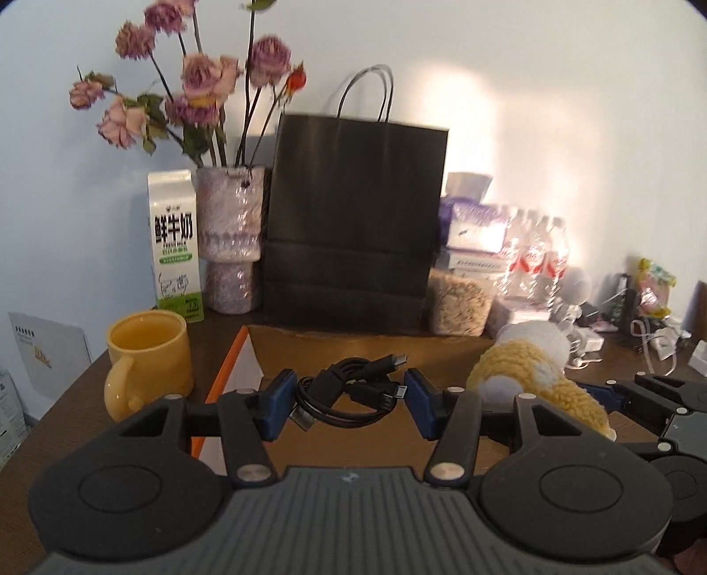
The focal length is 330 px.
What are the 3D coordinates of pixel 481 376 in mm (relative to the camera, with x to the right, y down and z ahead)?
(74, 46, 174)

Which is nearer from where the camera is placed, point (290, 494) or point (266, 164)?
point (290, 494)

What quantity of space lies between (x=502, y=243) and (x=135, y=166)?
2.328ft

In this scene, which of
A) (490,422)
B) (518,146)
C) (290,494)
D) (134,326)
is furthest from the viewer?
(518,146)

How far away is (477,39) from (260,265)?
59.8 cm

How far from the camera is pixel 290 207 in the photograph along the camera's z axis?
18.84 inches

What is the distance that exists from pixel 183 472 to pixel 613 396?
0.216m

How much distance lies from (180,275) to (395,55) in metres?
0.528

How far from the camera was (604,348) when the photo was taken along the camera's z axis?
0.535m

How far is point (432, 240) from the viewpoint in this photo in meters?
0.484

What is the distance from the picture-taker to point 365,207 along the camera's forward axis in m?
0.478

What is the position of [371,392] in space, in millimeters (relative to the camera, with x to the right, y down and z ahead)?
(10, 48, 157)

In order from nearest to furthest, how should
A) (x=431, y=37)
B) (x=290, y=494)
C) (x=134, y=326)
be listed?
(x=290, y=494)
(x=134, y=326)
(x=431, y=37)

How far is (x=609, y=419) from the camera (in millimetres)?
330

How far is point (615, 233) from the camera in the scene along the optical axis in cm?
59.9

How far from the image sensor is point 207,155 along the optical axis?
452 mm

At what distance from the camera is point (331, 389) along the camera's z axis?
0.158m

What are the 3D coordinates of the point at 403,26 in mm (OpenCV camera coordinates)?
(96, -495, 454)

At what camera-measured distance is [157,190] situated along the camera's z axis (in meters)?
0.399

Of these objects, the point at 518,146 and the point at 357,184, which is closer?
the point at 357,184

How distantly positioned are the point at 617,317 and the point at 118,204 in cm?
119.1

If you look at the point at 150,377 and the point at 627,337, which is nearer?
the point at 150,377

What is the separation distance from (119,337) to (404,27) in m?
0.667
